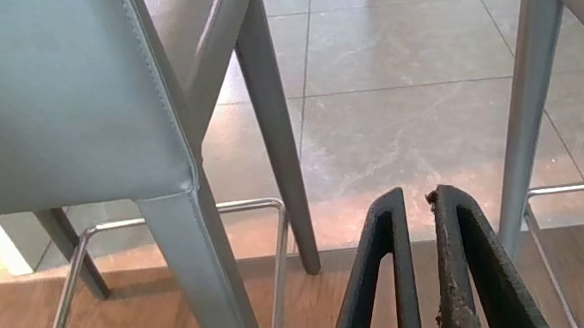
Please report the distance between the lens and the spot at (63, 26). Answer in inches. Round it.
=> About 12 in.
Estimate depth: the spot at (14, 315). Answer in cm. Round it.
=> Close to 104 cm.
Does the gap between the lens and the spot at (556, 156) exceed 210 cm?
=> No
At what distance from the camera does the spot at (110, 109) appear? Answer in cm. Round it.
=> Maybe 32 cm.
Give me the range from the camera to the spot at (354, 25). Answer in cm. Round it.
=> Approximately 185 cm.
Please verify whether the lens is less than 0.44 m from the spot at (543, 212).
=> No
